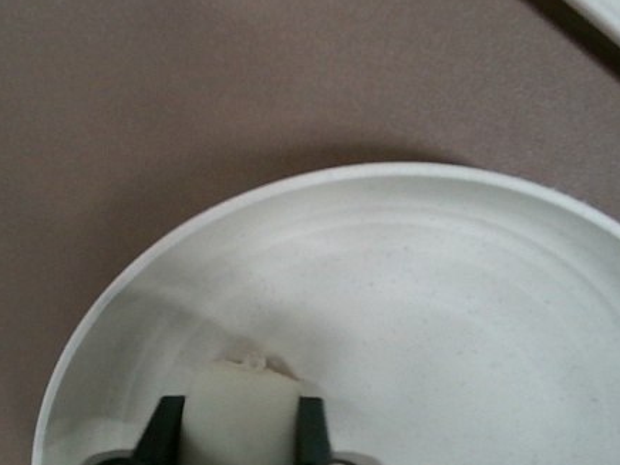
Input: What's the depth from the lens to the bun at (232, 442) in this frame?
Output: The camera is separated from the bun at (232, 442) by 13.4 cm.
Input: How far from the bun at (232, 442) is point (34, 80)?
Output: The bun at (232, 442) lies at a distance from point (34, 80) of about 11.1 cm.
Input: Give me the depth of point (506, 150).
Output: Along the camera's viewing axis, point (506, 150) is 15.9 cm out.
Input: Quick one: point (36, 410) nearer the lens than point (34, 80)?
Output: No
